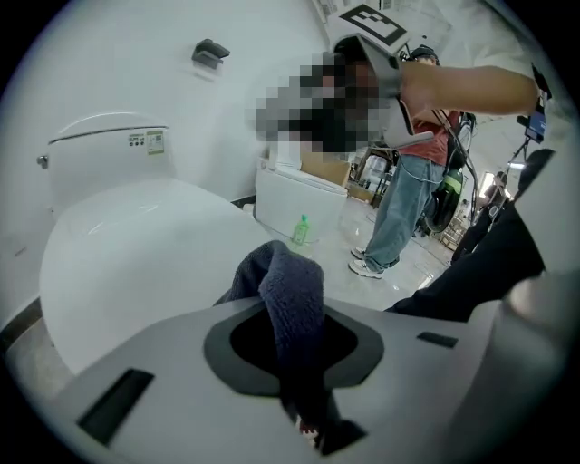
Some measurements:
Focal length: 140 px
Operator: how far away is the spot at pixel (398,277) from the camera in this shot
Measure in m.
Robot: I'd say 0.933 m.
Operator: Tell me the distance from the viewpoint to the spot at pixel (168,189). Measure in m.
Robot: Depth: 0.262 m.
Operator: Distance, the spot at pixel (393,139) to the spot at pixel (398,277) (m)?
Robot: 1.268 m or so.
Operator: The spot at pixel (323,130) is how far from the camera (m)?
Robot: About 0.117 m from the camera.
Operator: How far does the spot at pixel (236,166) sit from the spot at pixel (168,189) (m)?
Robot: About 0.871 m.
Operator: Is the spot at pixel (393,139) in front of the spot at pixel (377,257), as seen from the camera? (Y/N)
Robot: Y.
